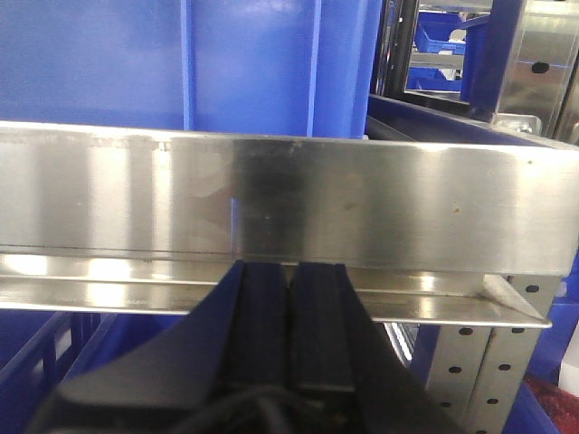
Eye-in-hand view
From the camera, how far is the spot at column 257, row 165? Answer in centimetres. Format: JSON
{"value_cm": 22.0}
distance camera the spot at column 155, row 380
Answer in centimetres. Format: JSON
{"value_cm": 6.4}
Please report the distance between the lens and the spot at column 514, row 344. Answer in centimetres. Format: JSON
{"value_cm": 39.2}
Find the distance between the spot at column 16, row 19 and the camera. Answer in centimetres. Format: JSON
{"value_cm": 22.7}
